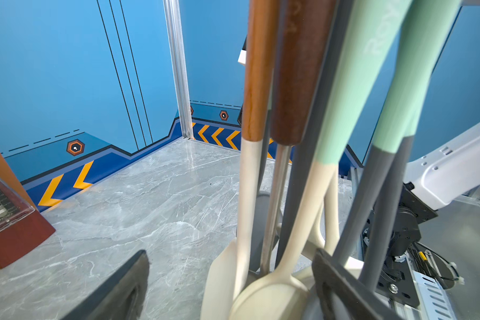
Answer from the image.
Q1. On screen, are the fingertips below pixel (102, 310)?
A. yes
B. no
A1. B

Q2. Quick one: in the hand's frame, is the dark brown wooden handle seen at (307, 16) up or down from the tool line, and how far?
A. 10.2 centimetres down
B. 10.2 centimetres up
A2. B

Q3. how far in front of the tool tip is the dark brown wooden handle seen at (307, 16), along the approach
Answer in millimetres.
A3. 18 millimetres

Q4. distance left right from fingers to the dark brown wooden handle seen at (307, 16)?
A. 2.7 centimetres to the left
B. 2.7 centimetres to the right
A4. B

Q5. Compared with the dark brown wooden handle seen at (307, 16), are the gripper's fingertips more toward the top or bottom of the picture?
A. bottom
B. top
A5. A

